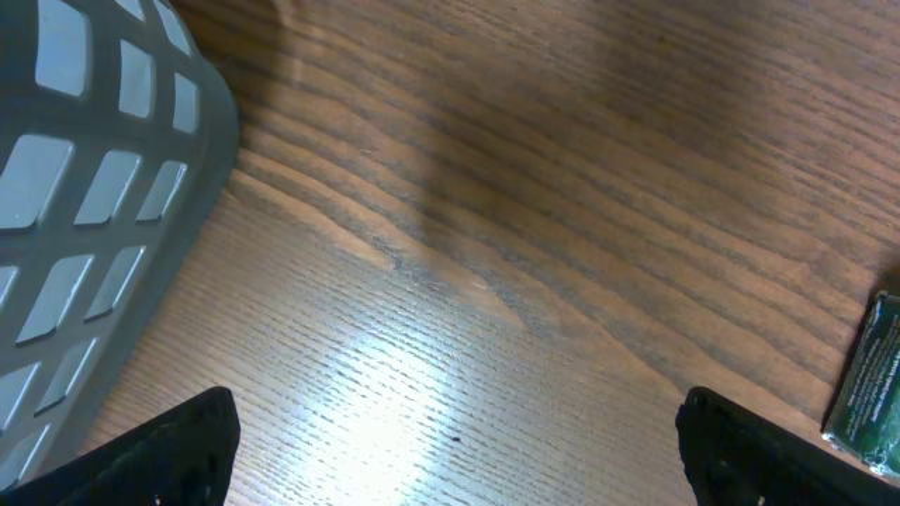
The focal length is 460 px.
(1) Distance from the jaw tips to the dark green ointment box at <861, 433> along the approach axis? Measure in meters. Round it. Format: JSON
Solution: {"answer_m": 0.05}
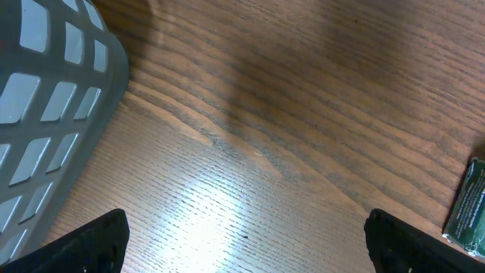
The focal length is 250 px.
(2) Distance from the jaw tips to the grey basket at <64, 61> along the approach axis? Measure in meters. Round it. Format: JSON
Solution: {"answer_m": 0.05}
